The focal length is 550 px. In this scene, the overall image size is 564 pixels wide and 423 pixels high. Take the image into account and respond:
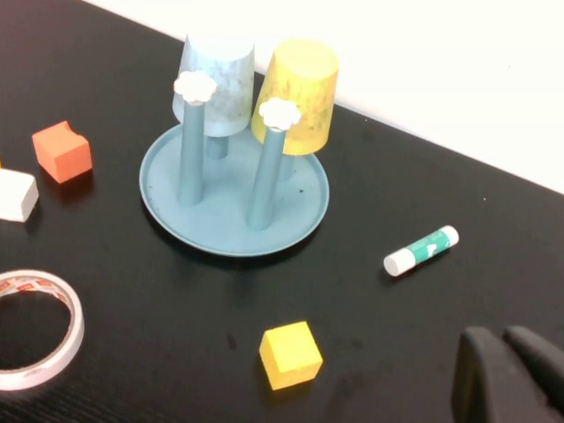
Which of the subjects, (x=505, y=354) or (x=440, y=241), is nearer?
(x=505, y=354)

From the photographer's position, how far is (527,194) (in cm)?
61.8

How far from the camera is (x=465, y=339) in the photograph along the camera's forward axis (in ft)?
0.36

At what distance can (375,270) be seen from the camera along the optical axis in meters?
0.51

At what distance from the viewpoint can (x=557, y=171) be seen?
0.63 metres

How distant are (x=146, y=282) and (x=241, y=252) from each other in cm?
8.5

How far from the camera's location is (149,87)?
0.60m

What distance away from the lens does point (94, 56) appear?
1.998ft

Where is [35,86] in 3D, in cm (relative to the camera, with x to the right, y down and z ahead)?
(-25.2, -12.8, 56.5)

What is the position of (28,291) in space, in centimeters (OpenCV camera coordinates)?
(-19.6, 6.2, 42.7)

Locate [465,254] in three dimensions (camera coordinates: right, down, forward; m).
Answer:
(0.179, 0.042, 0.543)

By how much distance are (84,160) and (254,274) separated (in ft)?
0.61

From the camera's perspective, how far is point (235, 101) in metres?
0.48

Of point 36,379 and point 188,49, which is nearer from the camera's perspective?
point 36,379

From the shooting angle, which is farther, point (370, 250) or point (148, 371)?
point (370, 250)

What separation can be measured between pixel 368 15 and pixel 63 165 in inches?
13.32

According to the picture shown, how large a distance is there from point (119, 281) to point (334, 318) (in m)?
0.18

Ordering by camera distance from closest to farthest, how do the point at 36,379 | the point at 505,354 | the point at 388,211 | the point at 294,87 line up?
the point at 505,354, the point at 36,379, the point at 294,87, the point at 388,211

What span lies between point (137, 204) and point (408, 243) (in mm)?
259

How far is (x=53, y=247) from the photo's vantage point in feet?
1.50

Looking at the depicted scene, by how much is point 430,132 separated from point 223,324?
0.35 meters

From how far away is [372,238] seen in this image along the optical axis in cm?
53.3

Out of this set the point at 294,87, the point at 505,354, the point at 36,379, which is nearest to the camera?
the point at 505,354
